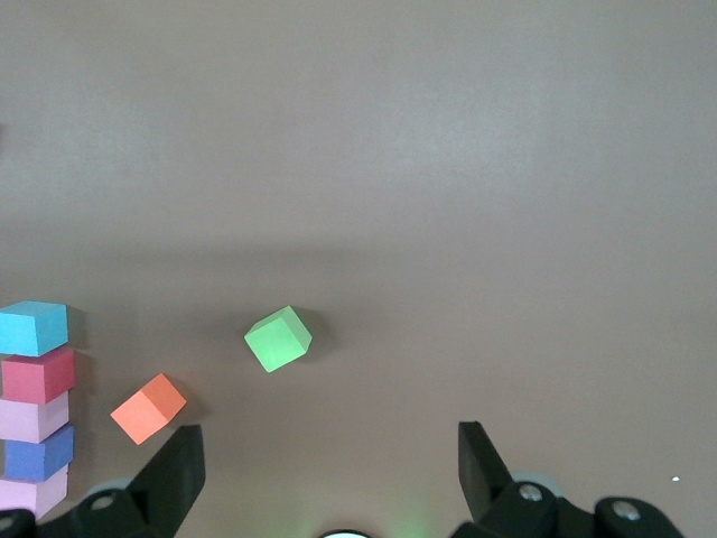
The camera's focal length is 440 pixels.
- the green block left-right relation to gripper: Left
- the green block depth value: 0.567 metres
